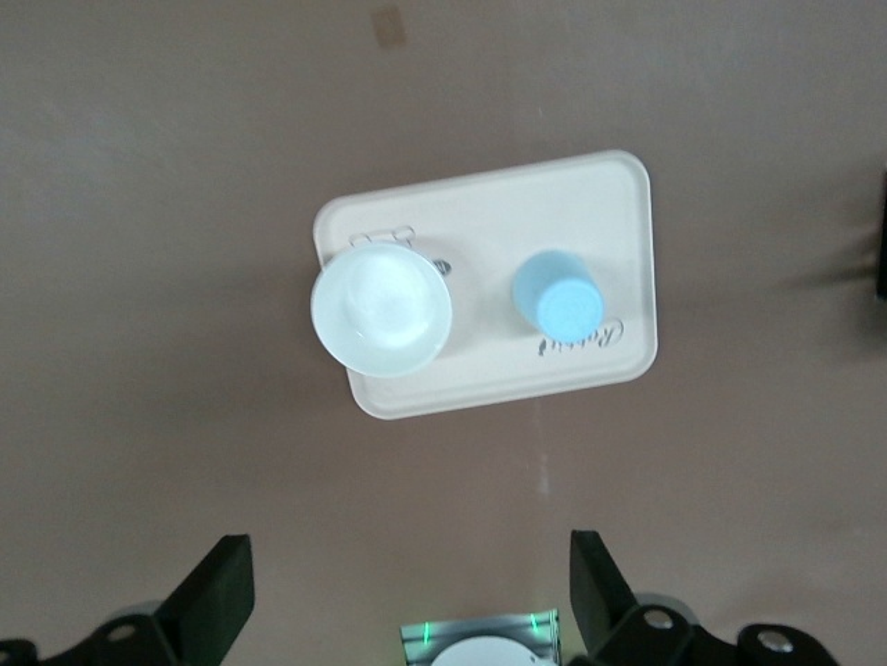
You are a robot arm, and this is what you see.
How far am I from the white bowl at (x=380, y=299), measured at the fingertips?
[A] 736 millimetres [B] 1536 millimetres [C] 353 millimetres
C

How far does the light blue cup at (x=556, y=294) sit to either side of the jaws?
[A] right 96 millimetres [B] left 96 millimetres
A

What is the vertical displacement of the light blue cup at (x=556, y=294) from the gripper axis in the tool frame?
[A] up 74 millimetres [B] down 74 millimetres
A

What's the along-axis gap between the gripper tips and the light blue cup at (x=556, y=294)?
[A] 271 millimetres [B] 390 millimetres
A

